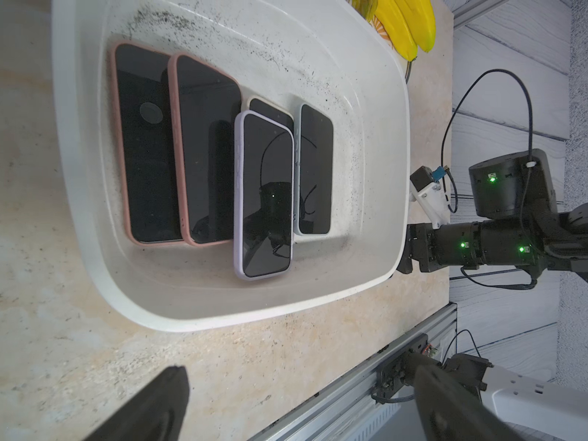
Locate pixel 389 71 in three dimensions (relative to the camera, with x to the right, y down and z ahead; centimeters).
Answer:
(12.1, -17.5, 32.0)

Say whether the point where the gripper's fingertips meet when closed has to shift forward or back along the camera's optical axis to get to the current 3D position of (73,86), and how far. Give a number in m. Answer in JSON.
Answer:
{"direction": "forward", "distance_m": 0.025}

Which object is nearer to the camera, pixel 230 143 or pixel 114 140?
pixel 114 140

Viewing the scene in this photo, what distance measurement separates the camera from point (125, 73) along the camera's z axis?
17.9cm

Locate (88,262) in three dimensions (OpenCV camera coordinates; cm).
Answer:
(-10.6, 2.1, 12.5)

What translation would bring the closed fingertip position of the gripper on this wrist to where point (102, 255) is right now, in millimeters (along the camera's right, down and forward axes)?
(-101, -36, 35)

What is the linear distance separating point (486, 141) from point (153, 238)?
780mm

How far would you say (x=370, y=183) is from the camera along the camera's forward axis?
14.86 inches

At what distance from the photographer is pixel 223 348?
0.850 feet

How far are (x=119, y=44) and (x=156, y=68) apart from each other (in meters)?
0.024

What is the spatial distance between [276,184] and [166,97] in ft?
0.376

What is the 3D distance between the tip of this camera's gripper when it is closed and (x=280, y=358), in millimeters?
245

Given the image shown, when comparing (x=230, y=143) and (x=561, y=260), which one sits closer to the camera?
(x=230, y=143)

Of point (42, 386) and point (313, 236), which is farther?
point (313, 236)

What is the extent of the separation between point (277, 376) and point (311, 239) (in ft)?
0.558

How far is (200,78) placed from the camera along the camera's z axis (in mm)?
207

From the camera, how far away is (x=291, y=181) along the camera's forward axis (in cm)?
26.8

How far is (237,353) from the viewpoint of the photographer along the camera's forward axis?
0.271 meters

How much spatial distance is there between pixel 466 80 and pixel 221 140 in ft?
2.360

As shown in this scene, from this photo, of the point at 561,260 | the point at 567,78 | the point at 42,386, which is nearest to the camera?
the point at 42,386

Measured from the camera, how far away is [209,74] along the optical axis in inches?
8.35

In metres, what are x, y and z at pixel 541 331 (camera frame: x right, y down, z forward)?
(0.607, 0.255, 0.600)

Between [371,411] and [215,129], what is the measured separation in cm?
50.1

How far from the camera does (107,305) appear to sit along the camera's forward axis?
194mm

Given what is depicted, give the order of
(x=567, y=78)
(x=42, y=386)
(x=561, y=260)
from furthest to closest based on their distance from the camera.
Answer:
1. (x=567, y=78)
2. (x=561, y=260)
3. (x=42, y=386)

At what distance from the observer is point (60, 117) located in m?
0.116

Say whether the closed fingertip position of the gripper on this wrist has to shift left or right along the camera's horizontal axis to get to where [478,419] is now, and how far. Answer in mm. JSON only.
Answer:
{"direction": "right", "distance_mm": 48}
